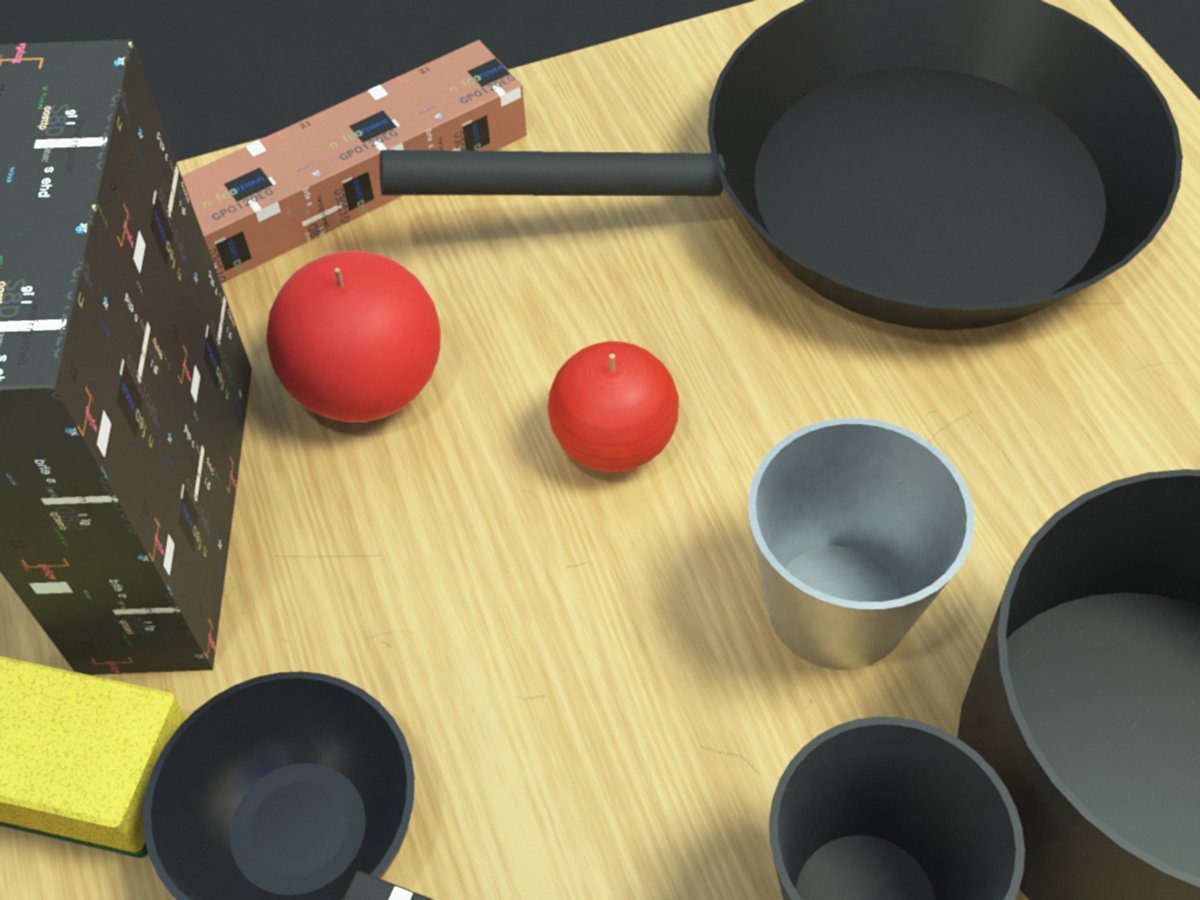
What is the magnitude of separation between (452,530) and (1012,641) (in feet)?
0.833

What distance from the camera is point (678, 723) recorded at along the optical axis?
614 millimetres

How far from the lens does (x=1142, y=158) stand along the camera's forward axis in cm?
75.4

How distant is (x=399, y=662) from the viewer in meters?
0.632

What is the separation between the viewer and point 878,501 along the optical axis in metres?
0.628

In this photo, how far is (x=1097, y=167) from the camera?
783 mm

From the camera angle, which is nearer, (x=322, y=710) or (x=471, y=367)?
(x=322, y=710)

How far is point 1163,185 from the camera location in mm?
728

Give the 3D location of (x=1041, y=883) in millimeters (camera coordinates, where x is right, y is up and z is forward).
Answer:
(167, -164, 550)

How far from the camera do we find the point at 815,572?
25.52 inches

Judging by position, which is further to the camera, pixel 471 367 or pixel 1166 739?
pixel 471 367

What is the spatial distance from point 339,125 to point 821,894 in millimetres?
456

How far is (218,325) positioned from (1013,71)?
18.16 inches

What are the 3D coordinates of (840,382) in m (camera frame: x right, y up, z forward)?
(0.118, 0.033, 0.712)

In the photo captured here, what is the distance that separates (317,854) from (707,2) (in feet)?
4.690

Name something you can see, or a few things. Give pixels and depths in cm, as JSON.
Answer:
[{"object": "cup", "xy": [855, 537], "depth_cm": 64.9}, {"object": "box", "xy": [110, 370], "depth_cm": 51.3}]

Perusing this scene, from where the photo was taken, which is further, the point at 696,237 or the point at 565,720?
the point at 696,237

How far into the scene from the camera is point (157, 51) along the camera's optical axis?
1.766 m
